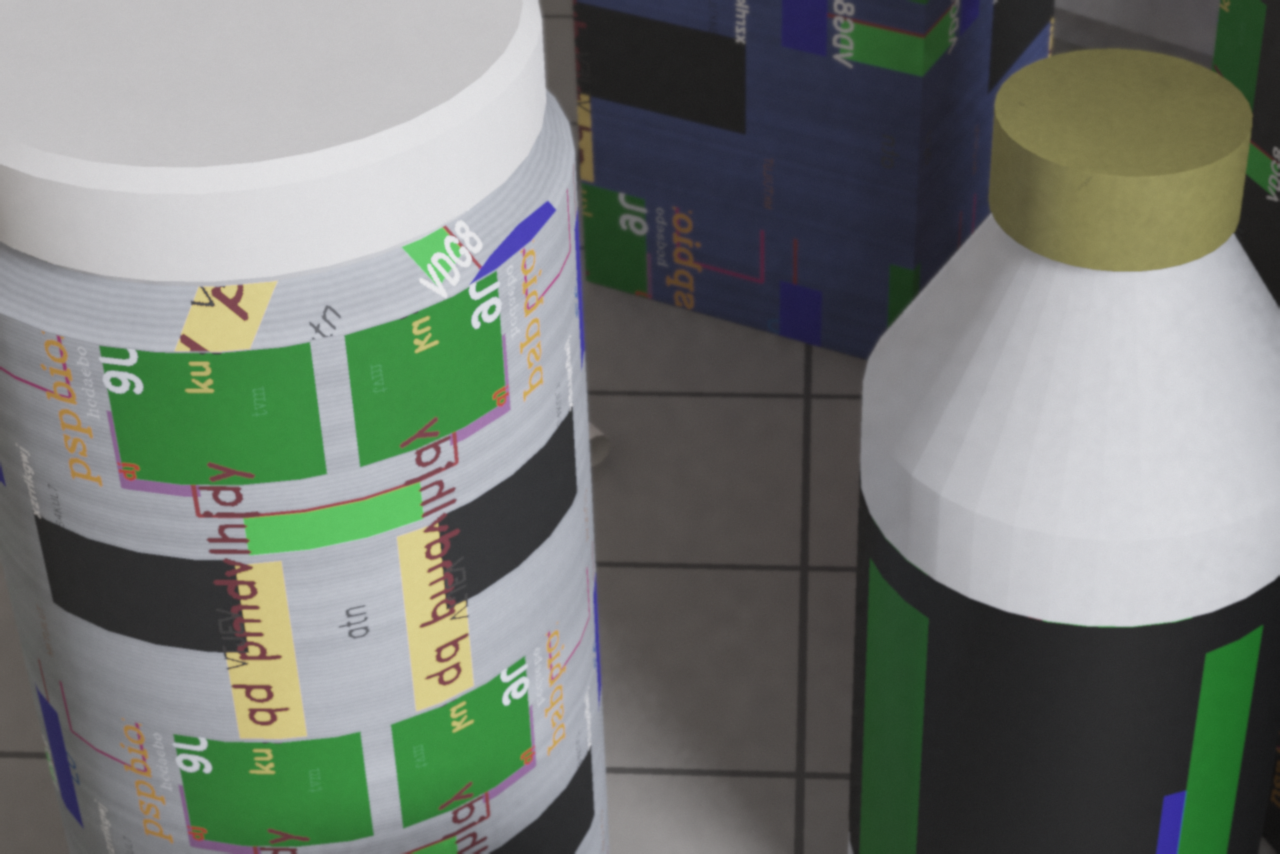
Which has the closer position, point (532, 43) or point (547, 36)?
point (532, 43)

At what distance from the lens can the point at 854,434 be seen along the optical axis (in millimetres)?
474

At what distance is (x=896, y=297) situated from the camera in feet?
1.573

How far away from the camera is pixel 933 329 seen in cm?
31.4

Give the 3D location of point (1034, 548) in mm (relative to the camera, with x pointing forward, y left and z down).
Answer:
(304, -47, 15)

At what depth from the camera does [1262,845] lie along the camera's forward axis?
0.388 meters

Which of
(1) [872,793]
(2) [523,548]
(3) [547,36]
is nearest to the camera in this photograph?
(2) [523,548]

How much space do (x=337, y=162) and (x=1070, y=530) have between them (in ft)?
0.322

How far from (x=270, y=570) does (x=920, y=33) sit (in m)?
0.198

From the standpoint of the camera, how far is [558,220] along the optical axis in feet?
0.969

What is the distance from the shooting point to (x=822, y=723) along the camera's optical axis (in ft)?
1.353

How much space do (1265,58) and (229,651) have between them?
6.09 inches

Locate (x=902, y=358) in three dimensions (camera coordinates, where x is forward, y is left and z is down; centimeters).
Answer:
(31.8, -3.3, -0.9)

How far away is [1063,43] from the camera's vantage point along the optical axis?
59.2cm

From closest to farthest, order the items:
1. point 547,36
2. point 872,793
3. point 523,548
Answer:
1. point 523,548
2. point 872,793
3. point 547,36

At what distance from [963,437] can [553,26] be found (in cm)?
32.0

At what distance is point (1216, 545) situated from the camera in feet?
0.995

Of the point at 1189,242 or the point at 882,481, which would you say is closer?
the point at 1189,242

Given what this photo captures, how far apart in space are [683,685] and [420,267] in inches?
6.16

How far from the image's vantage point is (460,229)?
0.930 feet

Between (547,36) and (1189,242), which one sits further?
(547,36)

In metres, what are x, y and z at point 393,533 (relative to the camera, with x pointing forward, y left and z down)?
(0.294, 0.029, 0.012)

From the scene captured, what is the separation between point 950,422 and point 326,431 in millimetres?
77
